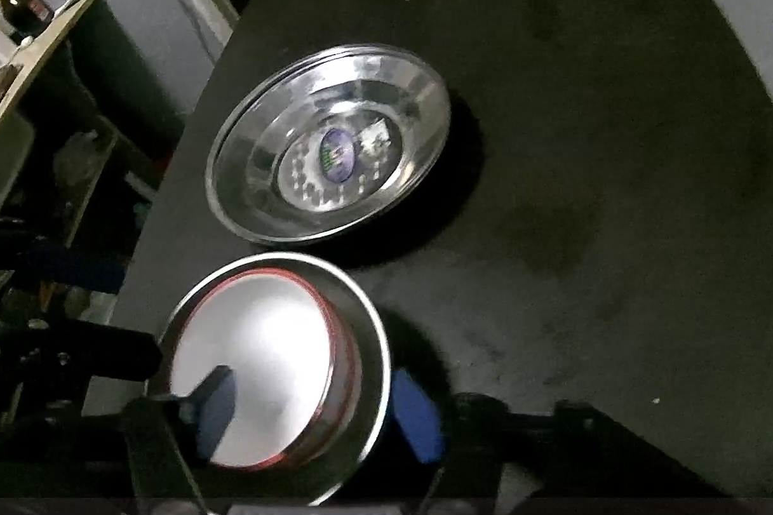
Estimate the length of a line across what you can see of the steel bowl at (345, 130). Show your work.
Real span ≈ 16.6 cm
Edges: (209, 202), (444, 84)
Apparent span = sqrt((444 - 209)^2 + (202 - 84)^2) = 263 px
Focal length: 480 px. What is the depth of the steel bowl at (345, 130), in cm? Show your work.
Distance = focal length * real span / apparent span = 480 * 16.6 / 263 = 30.3 cm
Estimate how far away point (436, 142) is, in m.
0.248
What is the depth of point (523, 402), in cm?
20.0
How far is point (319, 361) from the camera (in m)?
0.178
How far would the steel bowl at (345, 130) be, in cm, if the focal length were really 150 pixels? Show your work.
Distance = focal length * real span / apparent span = 150 * 16.6 / 263 = 9.5 cm
